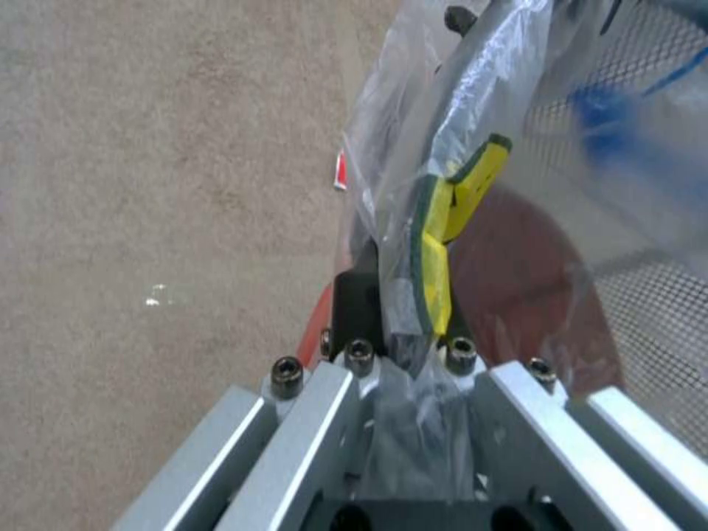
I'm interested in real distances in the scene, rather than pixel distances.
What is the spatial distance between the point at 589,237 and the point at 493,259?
51mm

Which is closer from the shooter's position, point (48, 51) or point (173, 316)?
point (173, 316)

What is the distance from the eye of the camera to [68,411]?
35.7 centimetres

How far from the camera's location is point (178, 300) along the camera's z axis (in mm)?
421

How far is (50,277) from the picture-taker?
39.2 centimetres

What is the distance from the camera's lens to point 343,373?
85 millimetres

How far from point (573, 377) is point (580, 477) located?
0.177 m

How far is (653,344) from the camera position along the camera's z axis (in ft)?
0.627

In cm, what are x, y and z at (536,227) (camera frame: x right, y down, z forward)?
(10.4, -1.6, 20.6)

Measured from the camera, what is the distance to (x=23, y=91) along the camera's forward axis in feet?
1.488

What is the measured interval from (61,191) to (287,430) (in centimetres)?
49.5

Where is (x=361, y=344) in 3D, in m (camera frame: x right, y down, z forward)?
(0.002, 0.016, 0.097)

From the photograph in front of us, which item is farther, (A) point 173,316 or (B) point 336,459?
(A) point 173,316

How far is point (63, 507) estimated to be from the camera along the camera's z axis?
0.332 m

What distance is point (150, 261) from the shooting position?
427 mm

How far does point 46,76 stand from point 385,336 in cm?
58.8

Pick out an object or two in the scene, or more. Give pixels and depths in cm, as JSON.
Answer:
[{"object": "trash bin", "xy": [517, 279], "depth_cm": 21.8}]

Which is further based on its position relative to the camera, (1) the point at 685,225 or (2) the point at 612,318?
(2) the point at 612,318
